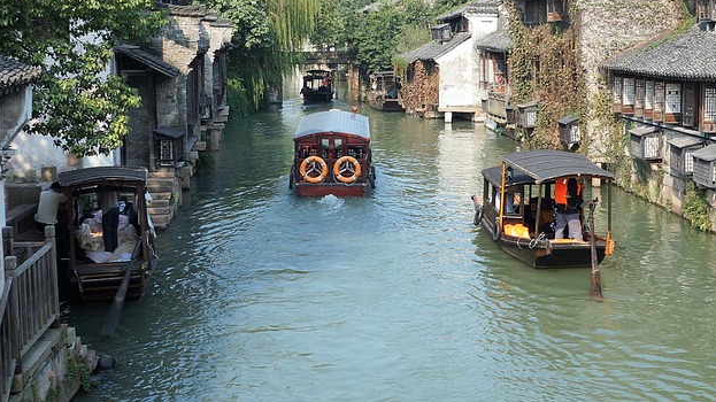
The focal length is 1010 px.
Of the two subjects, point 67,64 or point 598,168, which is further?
point 598,168

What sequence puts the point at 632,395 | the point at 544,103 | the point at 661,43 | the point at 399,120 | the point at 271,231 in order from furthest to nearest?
the point at 399,120, the point at 544,103, the point at 661,43, the point at 271,231, the point at 632,395

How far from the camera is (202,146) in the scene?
35.9 m

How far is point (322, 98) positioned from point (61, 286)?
156ft

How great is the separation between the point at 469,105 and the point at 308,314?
118 ft

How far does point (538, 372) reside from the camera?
16.0 m

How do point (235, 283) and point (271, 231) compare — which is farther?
point (271, 231)

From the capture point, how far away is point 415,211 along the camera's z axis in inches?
1133

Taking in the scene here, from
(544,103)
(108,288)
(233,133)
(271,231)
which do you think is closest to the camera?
(108,288)

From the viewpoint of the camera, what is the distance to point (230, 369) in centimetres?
1598

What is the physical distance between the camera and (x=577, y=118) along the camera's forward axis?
3371 cm

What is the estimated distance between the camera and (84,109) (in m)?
16.8

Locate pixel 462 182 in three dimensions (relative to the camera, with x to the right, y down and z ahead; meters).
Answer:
(3.55, -0.65, 34.05)

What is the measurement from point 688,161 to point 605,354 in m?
9.91

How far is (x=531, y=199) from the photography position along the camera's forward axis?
23099mm

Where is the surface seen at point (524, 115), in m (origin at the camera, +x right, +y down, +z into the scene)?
(6.74, -3.47, 40.36)

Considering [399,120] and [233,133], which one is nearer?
[233,133]

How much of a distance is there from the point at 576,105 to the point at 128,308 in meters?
20.1

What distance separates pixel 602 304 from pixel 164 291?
860cm

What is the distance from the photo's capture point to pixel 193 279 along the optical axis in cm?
2106

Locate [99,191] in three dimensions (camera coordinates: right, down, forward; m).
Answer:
(-4.95, -0.20, 19.40)

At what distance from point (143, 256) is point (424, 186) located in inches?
597

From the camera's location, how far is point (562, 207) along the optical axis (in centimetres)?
2303
